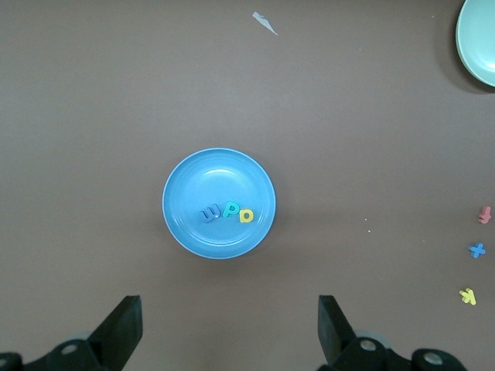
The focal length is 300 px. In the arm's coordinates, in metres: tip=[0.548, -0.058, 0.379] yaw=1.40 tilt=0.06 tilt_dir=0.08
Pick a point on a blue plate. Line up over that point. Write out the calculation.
Blue plate: pixel (219, 193)
Going straight down, the gripper lands at: (240, 191)
Gap right in the image ~ -0.039 m
Gap up in the image ~ -0.002 m
Image right, in the arm's axes = (cos(yaw), sin(yaw)) = (cos(1.40), sin(1.40)) = (0.170, 0.985)
Image up, in the arm's axes = (-sin(yaw), cos(yaw)) = (-0.985, 0.170)
Move = gap right * image right + gap up * image up = -0.039 * (0.170, 0.985) + (-0.002) * (-0.985, 0.170) = (-0.005, -0.039) m
Target = tip + move = (0.548, -0.058) + (-0.005, -0.039) = (0.543, -0.097) m
Distance to move = sqrt((-0.005)**2 + (-0.039)**2) = 0.039 m
Lined up before the move (within 0.02 m)? 0.039 >= 0.02, so no
